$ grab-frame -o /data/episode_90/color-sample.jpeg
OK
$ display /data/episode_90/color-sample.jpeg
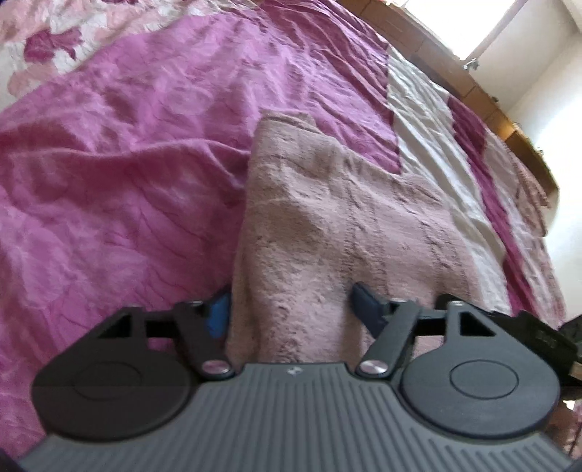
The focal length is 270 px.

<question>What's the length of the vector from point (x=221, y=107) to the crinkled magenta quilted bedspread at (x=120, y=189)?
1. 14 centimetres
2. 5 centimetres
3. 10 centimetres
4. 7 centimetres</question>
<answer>1</answer>
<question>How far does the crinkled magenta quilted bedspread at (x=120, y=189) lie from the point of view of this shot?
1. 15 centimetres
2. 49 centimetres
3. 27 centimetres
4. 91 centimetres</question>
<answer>1</answer>
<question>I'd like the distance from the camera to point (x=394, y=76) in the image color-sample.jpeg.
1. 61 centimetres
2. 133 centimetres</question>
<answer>1</answer>
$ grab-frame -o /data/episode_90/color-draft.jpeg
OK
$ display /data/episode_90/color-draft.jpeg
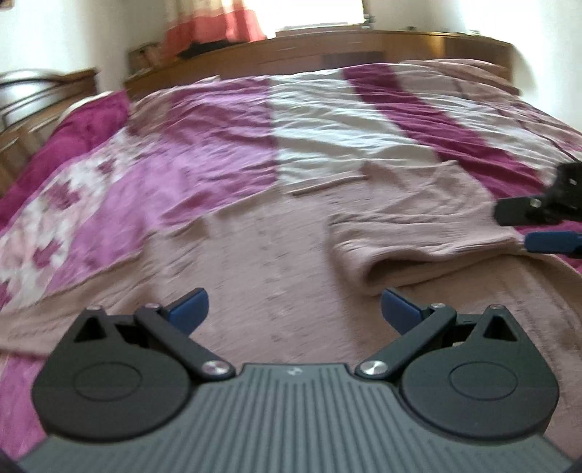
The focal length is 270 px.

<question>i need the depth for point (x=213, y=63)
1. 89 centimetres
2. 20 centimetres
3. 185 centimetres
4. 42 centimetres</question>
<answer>3</answer>
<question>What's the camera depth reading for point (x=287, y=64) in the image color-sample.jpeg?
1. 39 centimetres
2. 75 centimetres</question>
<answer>1</answer>
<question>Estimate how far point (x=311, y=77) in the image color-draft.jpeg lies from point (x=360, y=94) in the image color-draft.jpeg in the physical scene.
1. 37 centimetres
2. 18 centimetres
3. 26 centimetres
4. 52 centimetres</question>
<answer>3</answer>
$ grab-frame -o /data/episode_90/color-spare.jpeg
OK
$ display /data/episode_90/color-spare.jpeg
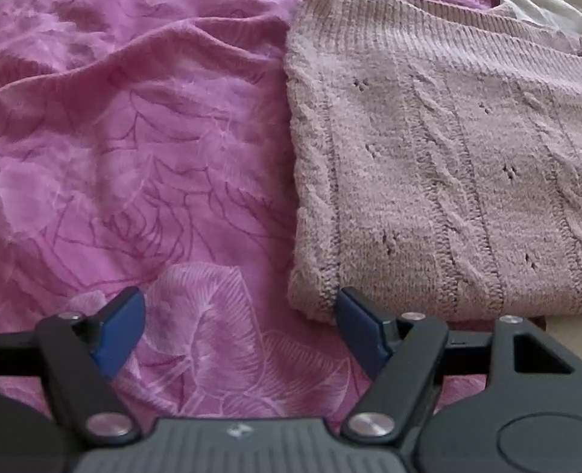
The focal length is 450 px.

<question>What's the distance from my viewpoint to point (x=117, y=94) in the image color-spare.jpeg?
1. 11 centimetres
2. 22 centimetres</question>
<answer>2</answer>
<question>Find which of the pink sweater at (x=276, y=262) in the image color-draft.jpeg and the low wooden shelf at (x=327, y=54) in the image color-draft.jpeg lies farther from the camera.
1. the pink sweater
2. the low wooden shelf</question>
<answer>2</answer>
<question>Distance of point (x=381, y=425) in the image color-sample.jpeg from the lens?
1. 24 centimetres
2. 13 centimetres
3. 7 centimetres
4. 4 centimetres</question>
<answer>4</answer>
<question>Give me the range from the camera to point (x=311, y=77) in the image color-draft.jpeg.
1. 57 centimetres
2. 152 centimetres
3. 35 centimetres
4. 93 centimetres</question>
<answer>4</answer>
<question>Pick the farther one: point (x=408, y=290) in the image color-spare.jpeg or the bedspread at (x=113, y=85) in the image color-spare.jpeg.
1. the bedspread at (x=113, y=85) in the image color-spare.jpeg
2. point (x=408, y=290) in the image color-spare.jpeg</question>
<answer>1</answer>
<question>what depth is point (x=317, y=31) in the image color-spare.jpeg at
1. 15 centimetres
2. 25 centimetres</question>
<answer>2</answer>
